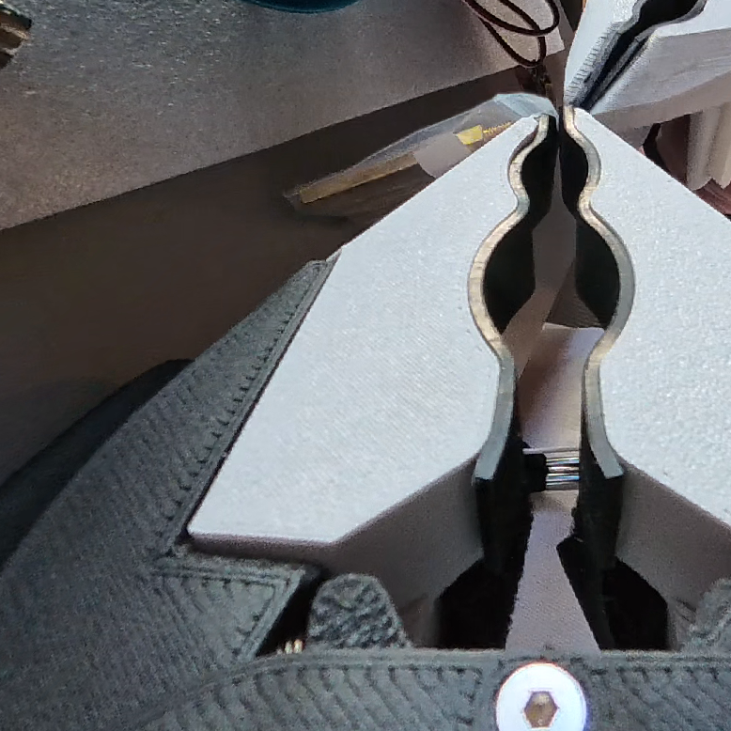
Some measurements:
How far into the scene is the grey foam mat at (4, 144), counting from the camera? (in m) Round it. Answer: 0.12 m
Ranking the surface at (545, 547) and the surface at (131, 282) by distance from the camera, which comes out farther? Answer: The surface at (545, 547)
Distance of the grey foam mat at (4, 144) relative to the surface at (20, 453)? (in m) Round it. Answer: 0.04 m
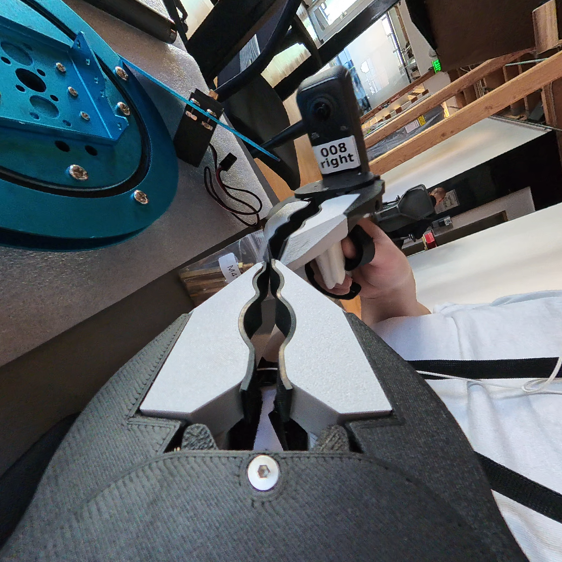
How far into the scene is the grey mat at (23, 307), counting from the camera? (in m) Round it. Answer: 0.09 m
Ranking the surface at (263, 159) and the surface at (519, 288) by distance from the camera, which comes out farther? Answer: The surface at (519, 288)
Distance of the surface at (542, 481) relative to the grey mat at (23, 307)? (in m) Round it. Answer: 0.26 m
